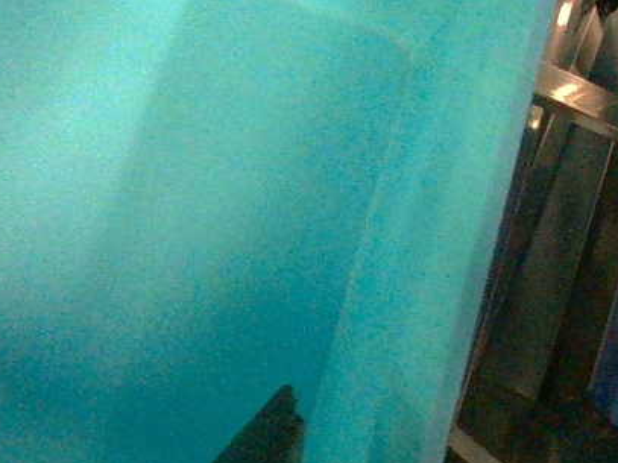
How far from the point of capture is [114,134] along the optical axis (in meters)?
0.181

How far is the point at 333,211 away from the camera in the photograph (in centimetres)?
17.7

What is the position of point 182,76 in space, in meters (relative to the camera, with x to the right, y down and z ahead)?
(-0.036, -0.045, 0.185)

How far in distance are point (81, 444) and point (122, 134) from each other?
0.280ft

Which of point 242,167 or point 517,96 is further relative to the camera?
point 242,167

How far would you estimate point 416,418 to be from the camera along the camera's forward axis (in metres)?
0.082

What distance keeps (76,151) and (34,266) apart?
0.034 metres

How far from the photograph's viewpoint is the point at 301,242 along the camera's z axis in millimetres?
175

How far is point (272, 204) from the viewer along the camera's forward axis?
0.582ft

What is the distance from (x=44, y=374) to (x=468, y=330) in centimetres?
13.1

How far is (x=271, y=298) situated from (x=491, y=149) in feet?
0.323

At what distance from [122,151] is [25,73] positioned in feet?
0.119

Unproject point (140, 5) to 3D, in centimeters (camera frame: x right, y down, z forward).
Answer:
(-4.8, -6.6, 18.8)

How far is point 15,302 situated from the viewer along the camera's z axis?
0.173 meters

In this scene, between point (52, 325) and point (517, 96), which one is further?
point (52, 325)

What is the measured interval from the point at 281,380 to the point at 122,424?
0.044 metres

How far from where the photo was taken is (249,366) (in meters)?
0.169

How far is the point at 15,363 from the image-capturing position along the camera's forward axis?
170 mm

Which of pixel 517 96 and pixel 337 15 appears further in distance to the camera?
pixel 337 15

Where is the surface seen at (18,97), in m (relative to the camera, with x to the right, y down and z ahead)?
(-0.081, -0.037, 0.184)

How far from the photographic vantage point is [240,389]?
0.548ft
